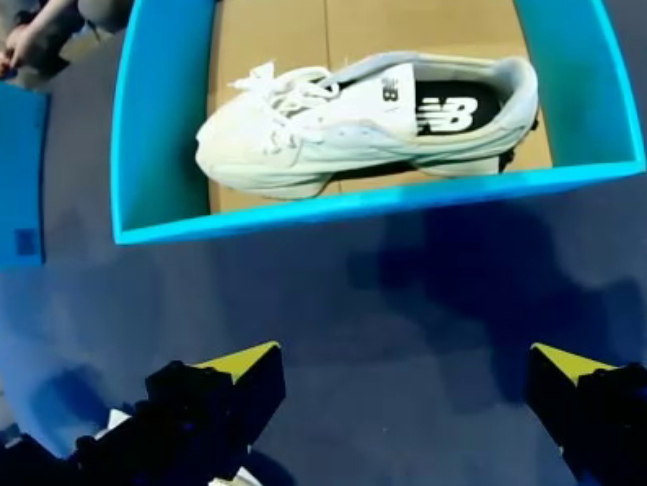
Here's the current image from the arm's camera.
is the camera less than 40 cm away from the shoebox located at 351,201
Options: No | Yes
Yes
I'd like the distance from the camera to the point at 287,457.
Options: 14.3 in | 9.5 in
14.3 in
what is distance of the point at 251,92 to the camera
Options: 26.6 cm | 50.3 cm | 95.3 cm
26.6 cm
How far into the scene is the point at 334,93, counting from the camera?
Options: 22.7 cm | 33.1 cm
22.7 cm
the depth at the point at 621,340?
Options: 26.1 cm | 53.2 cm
26.1 cm
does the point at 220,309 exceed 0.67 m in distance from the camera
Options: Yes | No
No
